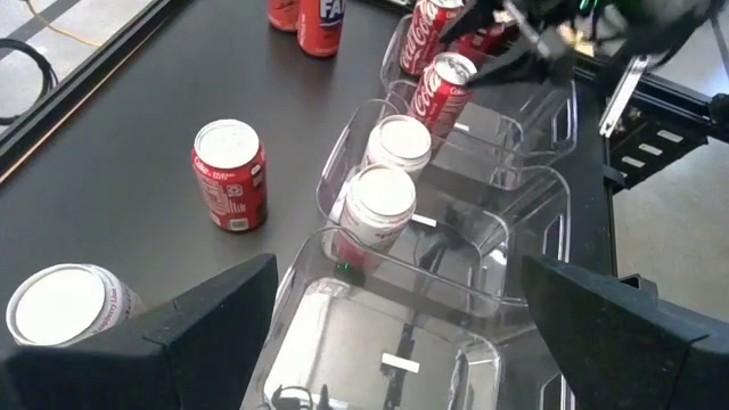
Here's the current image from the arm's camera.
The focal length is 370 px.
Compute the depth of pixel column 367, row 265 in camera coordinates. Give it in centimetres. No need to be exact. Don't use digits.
Thirty-nine centimetres.

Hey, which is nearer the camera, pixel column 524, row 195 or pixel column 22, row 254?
Pixel column 22, row 254.

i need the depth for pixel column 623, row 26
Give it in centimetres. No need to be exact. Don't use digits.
Thirty-five centimetres.

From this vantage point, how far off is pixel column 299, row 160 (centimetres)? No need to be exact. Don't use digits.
Forty-nine centimetres.

